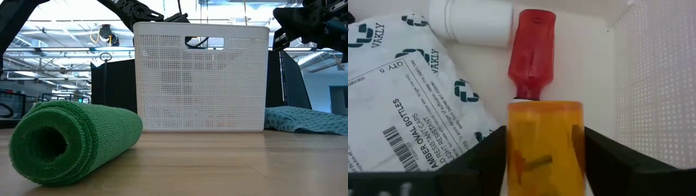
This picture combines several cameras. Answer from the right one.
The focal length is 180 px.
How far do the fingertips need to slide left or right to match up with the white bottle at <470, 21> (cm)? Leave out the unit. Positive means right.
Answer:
-6
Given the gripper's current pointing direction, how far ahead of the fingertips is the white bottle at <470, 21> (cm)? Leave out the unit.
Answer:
7
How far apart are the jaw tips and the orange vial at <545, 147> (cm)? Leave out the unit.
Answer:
3
